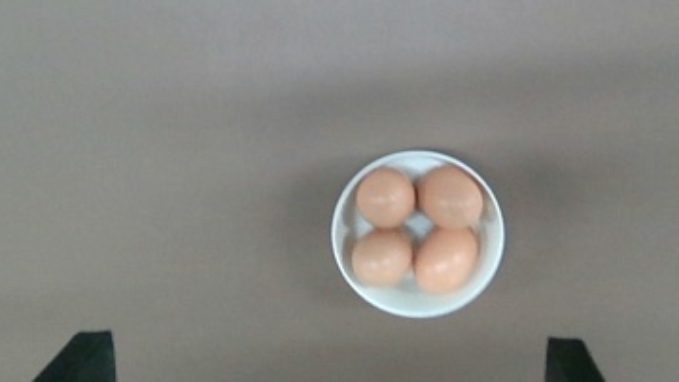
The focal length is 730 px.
| sideways alignment to the white bowl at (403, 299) (cm) | right: 2.8 |
| sideways alignment to the egg at (445, 261) (cm) | right: 5.6 |
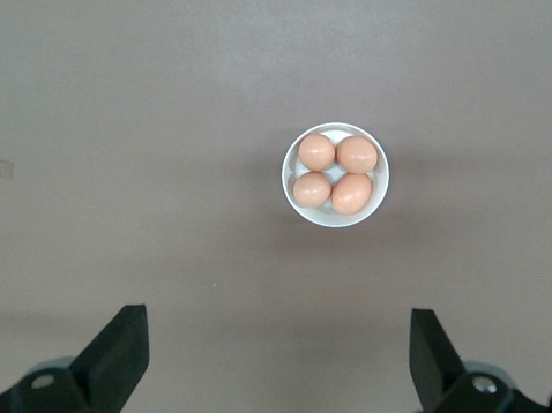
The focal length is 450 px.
| sideways alignment to the top egg at (315, 152) (cm) | right: 1.8 |
| sideways alignment to the white bowl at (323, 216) (cm) | right: 2.7 |
